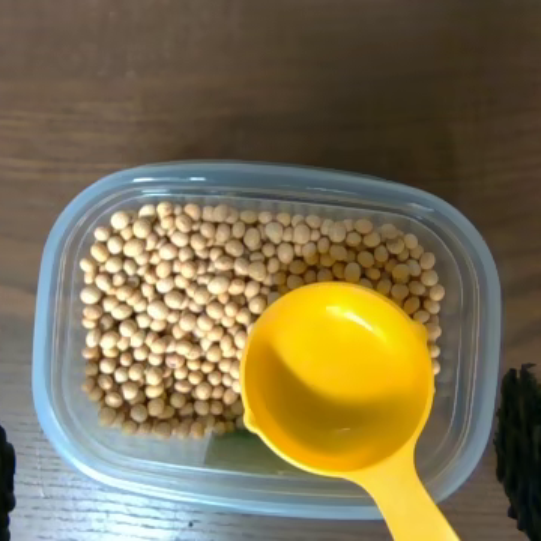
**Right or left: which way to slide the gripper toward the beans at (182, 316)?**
left

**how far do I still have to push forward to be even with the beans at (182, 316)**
The beans at (182, 316): 96 millimetres.

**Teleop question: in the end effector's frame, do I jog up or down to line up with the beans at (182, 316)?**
Move the gripper down.

